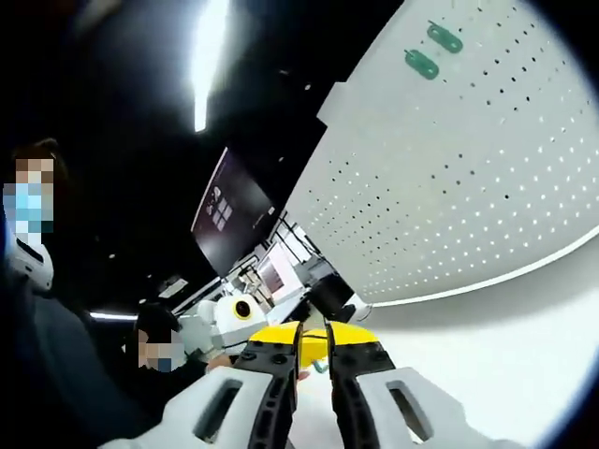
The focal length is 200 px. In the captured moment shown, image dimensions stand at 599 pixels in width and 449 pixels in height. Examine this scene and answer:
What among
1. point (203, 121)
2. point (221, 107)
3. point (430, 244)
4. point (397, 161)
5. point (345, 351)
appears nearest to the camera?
point (345, 351)

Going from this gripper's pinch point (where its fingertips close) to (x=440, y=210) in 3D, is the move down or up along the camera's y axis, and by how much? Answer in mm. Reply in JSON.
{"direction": "up", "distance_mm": 81}

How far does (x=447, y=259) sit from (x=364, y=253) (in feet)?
0.596

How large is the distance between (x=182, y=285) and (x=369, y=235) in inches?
238.36

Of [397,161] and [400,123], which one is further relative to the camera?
[397,161]

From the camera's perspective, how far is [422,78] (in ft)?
0.502

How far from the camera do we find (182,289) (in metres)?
4.875

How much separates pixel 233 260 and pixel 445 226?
2.854 ft

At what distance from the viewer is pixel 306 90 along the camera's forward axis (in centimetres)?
238.1

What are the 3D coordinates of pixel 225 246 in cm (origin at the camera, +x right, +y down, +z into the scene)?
(-40.7, 8.2, 88.6)

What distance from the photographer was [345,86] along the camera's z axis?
2.335 meters

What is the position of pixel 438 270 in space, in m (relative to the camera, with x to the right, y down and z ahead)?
(0.222, 0.072, 0.287)

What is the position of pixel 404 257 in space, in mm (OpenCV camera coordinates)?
(174, 52, 332)

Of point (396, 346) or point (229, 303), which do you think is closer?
point (229, 303)

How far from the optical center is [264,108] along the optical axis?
7.721ft

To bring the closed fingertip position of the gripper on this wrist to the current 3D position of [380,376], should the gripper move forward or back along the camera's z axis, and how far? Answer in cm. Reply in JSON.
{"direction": "back", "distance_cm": 7.5}

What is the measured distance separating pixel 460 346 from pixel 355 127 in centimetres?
35.3

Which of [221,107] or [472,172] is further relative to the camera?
[221,107]

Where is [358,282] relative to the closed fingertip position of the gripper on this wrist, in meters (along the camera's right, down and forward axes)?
(0.114, 0.082, 0.357)

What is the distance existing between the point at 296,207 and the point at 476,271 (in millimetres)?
428

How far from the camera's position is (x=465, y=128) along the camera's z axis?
0.153m

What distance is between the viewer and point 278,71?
190.1 cm

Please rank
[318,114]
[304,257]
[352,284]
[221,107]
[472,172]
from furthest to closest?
[304,257] → [318,114] → [221,107] → [352,284] → [472,172]

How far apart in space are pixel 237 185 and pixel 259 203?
5.26 inches

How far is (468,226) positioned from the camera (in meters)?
0.212

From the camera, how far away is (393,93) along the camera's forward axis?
0.192 meters

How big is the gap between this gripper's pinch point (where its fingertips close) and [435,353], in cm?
22.3
